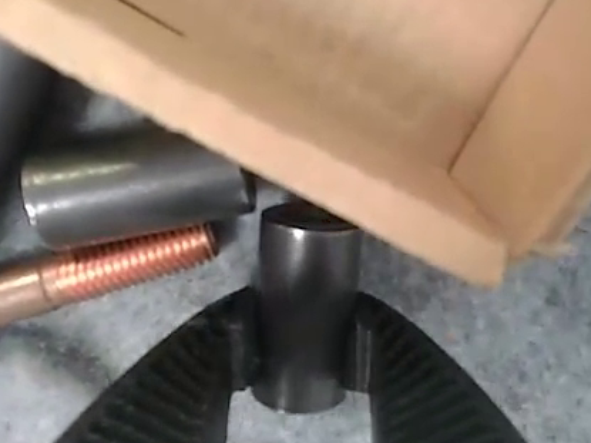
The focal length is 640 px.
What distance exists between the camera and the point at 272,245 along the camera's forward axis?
10.8 centimetres

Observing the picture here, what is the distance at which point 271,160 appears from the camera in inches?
2.93

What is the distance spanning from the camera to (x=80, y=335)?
0.127 m

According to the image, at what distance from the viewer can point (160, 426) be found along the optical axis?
91 mm

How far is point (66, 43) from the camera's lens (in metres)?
0.071

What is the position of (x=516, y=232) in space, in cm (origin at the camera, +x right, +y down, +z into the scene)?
(2.8, 0.1, 8.0)

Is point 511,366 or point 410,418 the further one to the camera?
point 511,366

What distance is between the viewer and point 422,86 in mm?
111

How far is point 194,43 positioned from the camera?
0.104m

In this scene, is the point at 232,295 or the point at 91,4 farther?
the point at 232,295

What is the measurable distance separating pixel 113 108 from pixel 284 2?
1.41 inches

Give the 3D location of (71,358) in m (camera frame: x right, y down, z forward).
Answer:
(-0.043, 0.026, 0.128)

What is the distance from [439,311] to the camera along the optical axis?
12.6 cm

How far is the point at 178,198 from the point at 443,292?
5.5 cm

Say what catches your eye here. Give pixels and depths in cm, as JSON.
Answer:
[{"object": "cardboard box", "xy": [345, 187], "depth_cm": 7.5}, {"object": "dark sleeve", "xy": [299, 272], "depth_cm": 10.6}]

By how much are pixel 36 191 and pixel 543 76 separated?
79mm
